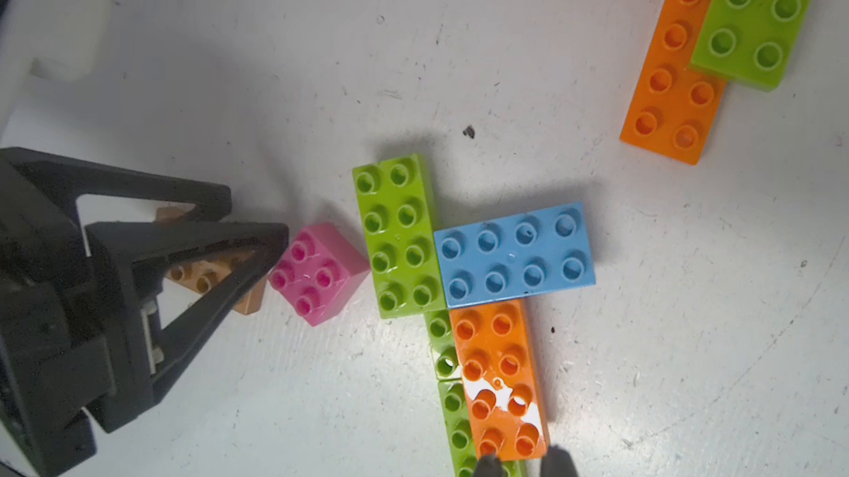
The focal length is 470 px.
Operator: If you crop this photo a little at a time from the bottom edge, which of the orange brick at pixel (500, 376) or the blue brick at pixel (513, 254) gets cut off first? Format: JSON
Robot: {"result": "the orange brick"}
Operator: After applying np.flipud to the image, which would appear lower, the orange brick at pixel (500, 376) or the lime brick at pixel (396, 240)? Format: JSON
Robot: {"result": "the lime brick"}
